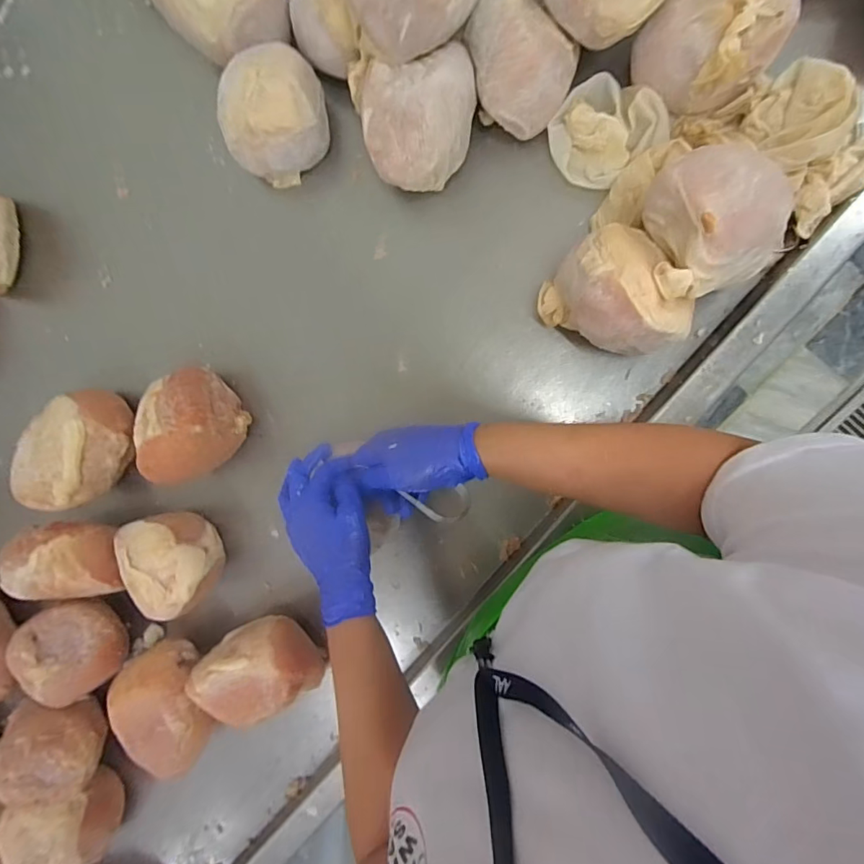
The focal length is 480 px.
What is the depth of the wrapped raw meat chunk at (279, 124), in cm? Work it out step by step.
Endpoints: (277, 42), (277, 188)
Actual size ≈ 16.9 cm
Apparent size = 188 - 42 = 146 px
Depth = focal length · actual size / apparent size = 480 · 16.9 / 146 = 55.6 cm
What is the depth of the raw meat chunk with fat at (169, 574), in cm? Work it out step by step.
Endpoints: (114, 553), (226, 553)
Actual size ≈ 13.8 cm
Apparent size = 226 - 114 = 112 px
Depth = focal length · actual size / apparent size = 480 · 13.8 / 112 = 59.1 cm
